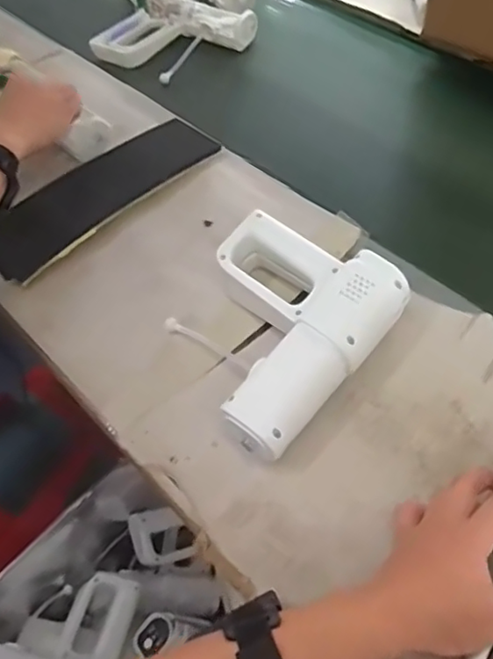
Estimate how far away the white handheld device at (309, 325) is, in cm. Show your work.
Edge pixels: (392, 263), (237, 442)
True span ≈ 22.1 cm
Span in pixels = √((392 − 237)² + (442 − 263)²) = 237 px
Focal length ≈ 590 px
Depth = focal length × true span / span in pixels = 590 × 22.1 / 237 = 55.0 cm
